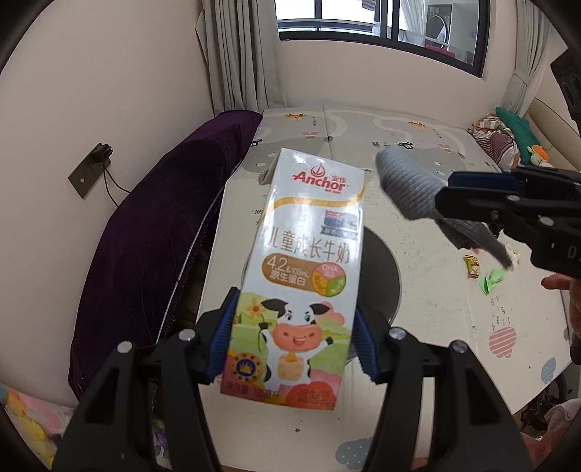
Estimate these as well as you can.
The camera is separated from the milk carton at [291, 275] by 8.9 cm.
The distance from the camera to the round bin at [381, 275] comes out to 30.9 cm.
Relative to the camera, the surface at [315, 69] sits at a depth of 111.8 cm.
The distance between the lens and the surface at [313, 139] is 100.4 cm.
distance from the round bin at [381, 275] to the milk carton at [291, 275] is roughly 26.1 cm
Between the surface at [456, 175] and the surface at [456, 309], the greater distance from the camera belongs to the surface at [456, 309].
The surface at [322, 198] lies at roughly 10.3 cm from the camera.
From the viewpoint of this photo, the surface at [484, 208] is 8.2 cm away.
